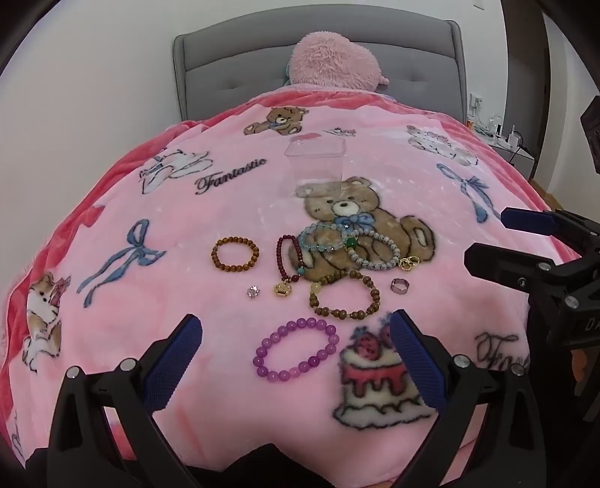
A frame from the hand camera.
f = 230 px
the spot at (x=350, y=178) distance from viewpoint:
402 millimetres
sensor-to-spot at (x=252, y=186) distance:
408 millimetres
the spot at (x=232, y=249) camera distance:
296 millimetres
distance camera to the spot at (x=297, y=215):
334 millimetres
